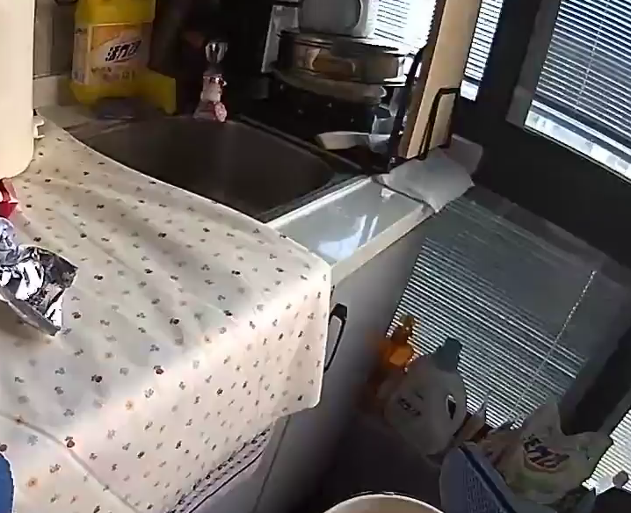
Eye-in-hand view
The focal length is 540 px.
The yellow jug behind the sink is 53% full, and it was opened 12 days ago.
What distance separates the sink at pixel (225,159) from the yellow detergent jug at pixel (115,36) in m? Roughly is fine.
0.28 m
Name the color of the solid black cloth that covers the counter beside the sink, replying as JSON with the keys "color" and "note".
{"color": "white or cream", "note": "The cloth beside the sink is not solid black; it is pale with a small scattered print."}
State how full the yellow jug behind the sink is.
The yellow jug behind the sink is 53% full.
What distance separates the spot at (531,449) from the camera in m? Roughly is fine.
0.96 m
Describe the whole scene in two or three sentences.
A sink is set into a counter, with a pale patterned cloth draped over the near part and a yellow jug standing behind the basin. Stacked cookware sits on the far side of the sink, near dark-framed windows with blinds. Below, bottles and bags are gathered on the floor in the corner.
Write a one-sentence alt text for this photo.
A tilted view of a kitchen corner with a sink, a counter under a small-print cloth, and bottles on the floor by windows with blinds.
